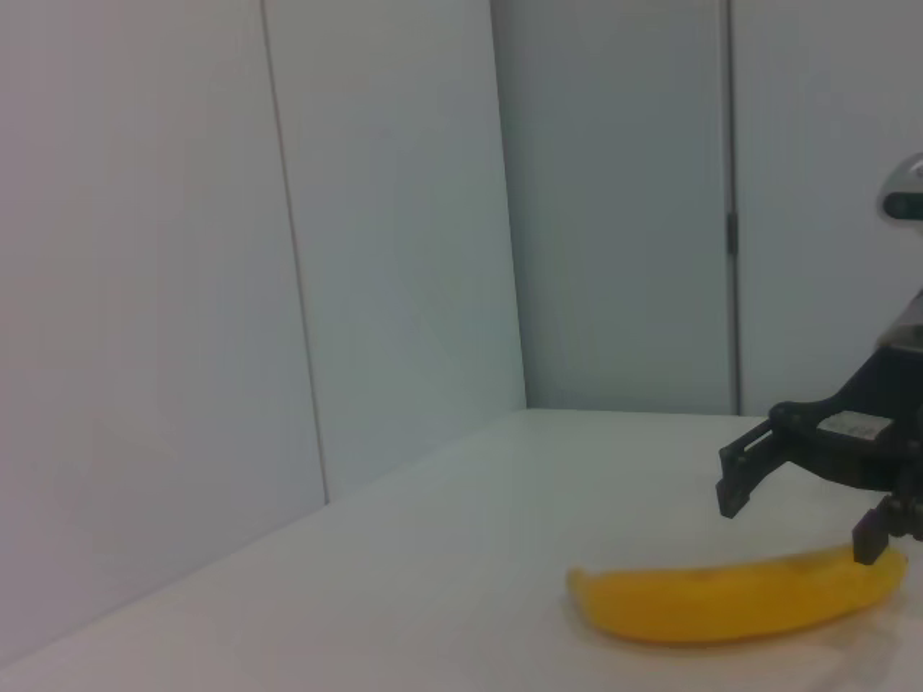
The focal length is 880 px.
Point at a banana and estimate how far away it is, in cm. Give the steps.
Position in the image: (721, 603)
Endpoints: (582, 611), (898, 585)
Size in the image = sqrt((898 - 582)^2 + (611 - 585)^2) = 317 px
Real size: about 17.9 cm
Depth = focal length * real size / size in the image = 880 * 17.9 / 317 = 49.7 cm
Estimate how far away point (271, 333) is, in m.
0.70
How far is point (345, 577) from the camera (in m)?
0.62
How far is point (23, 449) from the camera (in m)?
0.53
